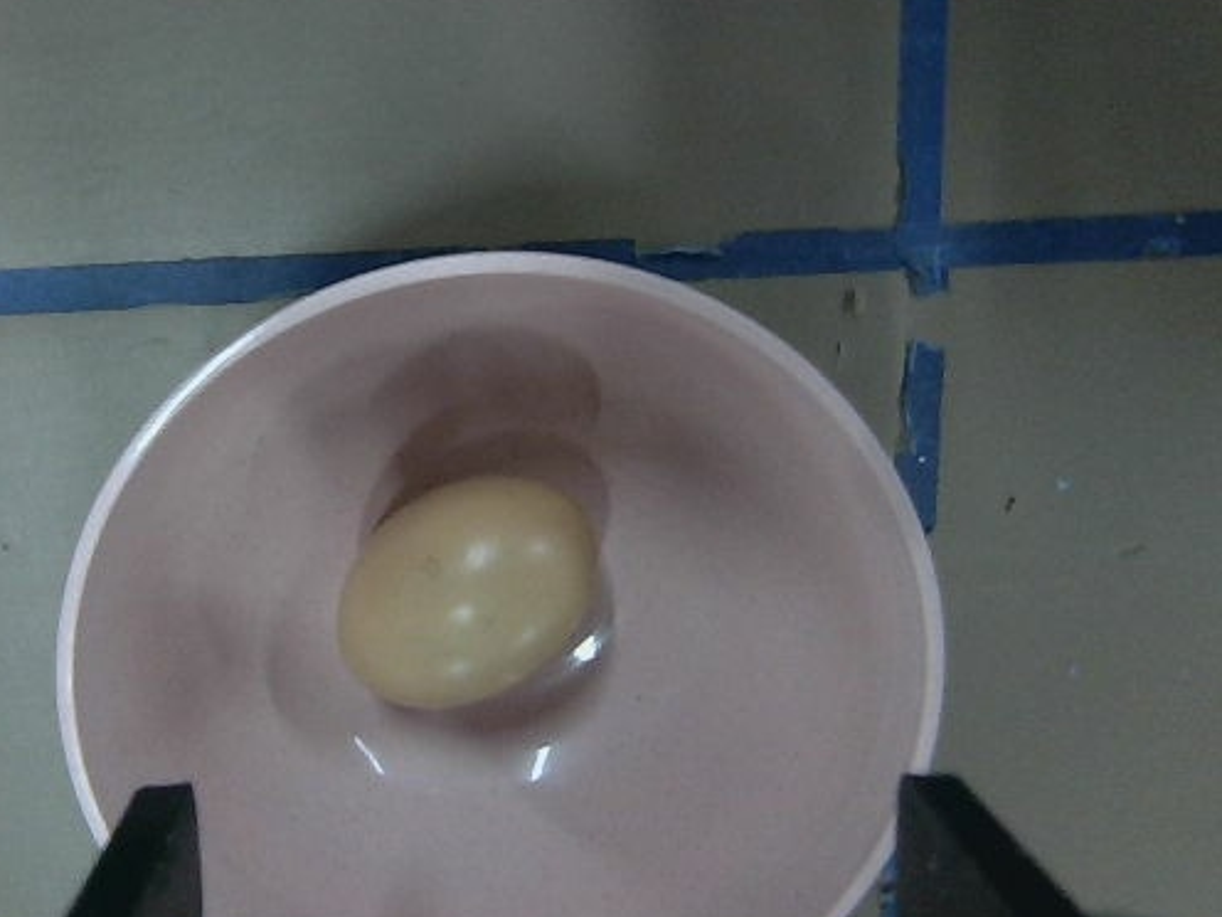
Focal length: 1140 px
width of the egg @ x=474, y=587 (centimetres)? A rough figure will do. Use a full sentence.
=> Side to side, the width of the egg @ x=474, y=587 is about 6 cm.
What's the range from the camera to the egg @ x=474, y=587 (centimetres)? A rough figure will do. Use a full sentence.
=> The egg @ x=474, y=587 lies at roughly 22 cm from the camera.
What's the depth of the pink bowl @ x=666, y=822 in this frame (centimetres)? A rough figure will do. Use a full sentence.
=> From where the picture was taken, the pink bowl @ x=666, y=822 is about 23 cm away.
